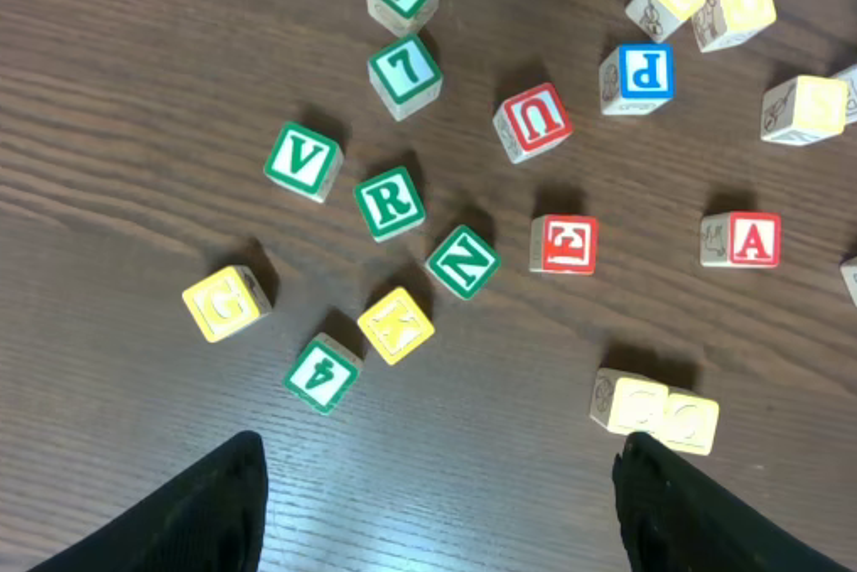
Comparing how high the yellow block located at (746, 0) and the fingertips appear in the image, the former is higher.
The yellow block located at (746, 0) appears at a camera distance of 30 cm.
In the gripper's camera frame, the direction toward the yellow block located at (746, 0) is up.
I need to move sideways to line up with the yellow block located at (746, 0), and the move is 17 cm to the right.
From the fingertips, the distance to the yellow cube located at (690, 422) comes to 25 cm.
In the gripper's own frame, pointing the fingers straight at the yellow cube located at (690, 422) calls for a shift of 14 cm to the right and 13 cm down.
